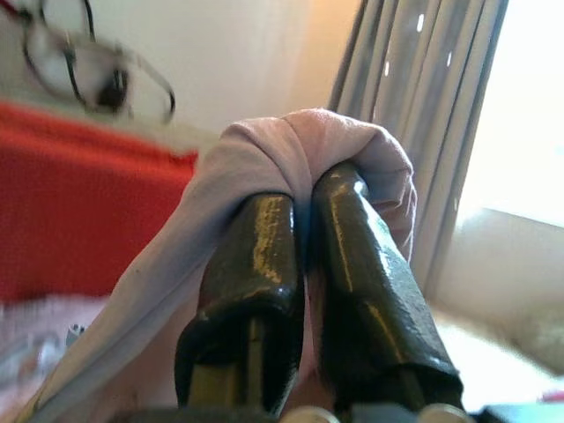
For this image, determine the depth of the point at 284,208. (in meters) 0.071
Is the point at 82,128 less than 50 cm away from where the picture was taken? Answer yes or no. no
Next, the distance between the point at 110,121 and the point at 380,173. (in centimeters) 99.5
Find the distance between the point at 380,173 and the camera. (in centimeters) 10.0
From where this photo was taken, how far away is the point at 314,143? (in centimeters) 8.7
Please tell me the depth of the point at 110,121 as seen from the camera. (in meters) 0.945
